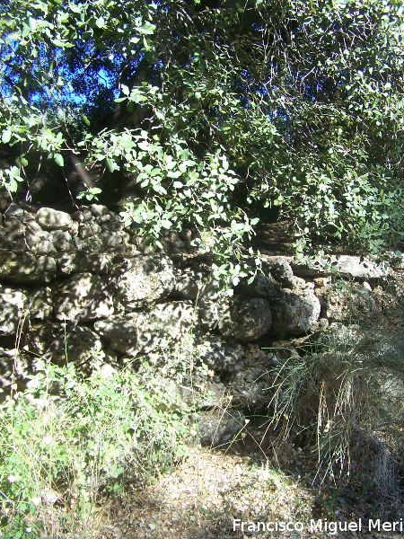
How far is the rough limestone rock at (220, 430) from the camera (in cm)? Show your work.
Opposite edges: (196, 422), (244, 421)
Physical span ≈ 35.1 cm
Span in the image = √((244 - 196)² + (422 - 421)²) = 48 px
Focal length ≈ 460 px
Distance = focal length × physical span / span in the image = 460 × 35.1 / 48 = 336.4 cm
